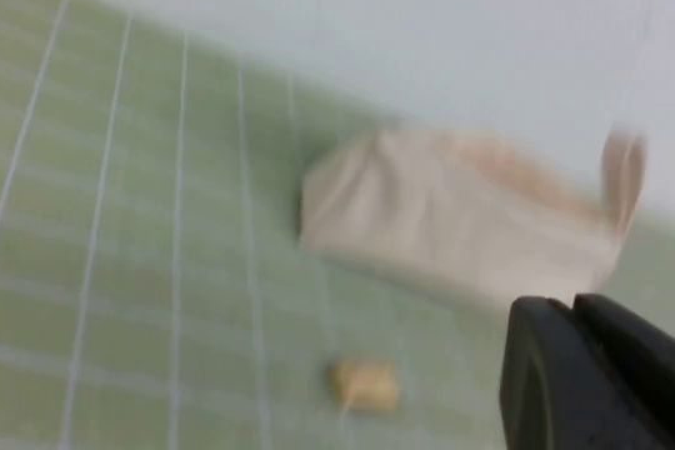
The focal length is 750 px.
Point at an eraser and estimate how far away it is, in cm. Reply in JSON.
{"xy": [366, 386], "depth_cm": 40.2}
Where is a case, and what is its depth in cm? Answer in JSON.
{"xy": [450, 211], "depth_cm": 44.7}
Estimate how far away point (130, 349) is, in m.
0.362
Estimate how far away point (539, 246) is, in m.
0.457
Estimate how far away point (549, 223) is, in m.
0.446
